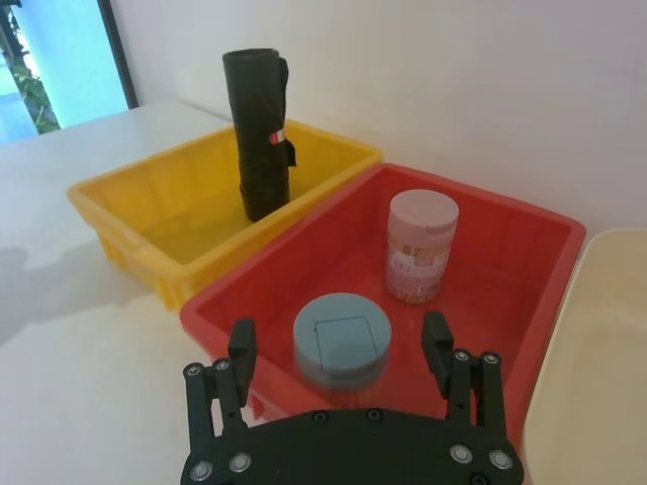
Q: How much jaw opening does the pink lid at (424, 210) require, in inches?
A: 1.8 inches.
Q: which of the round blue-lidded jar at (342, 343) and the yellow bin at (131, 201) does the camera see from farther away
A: The yellow bin.
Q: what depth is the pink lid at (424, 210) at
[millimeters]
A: 285 millimeters.
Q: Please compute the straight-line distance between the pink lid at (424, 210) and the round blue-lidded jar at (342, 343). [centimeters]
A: 13.4 centimeters.
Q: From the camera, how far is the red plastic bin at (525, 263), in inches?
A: 12.8 inches.
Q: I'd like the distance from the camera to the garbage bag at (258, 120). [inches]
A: 13.4 inches.
